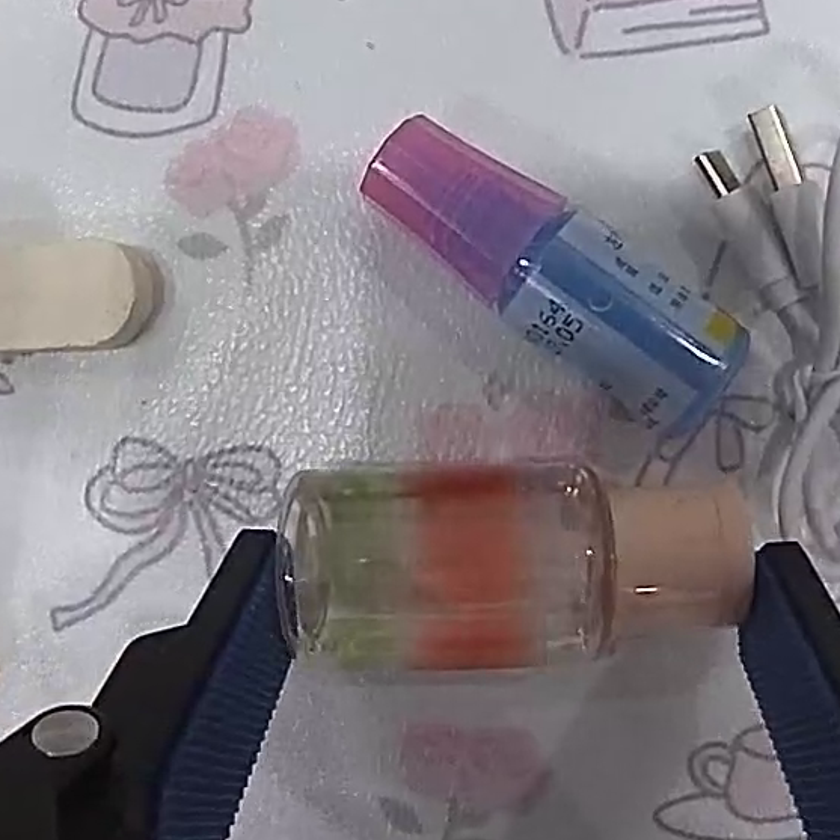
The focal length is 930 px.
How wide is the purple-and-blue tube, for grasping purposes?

0.7 in.

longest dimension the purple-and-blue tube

2.2 in.

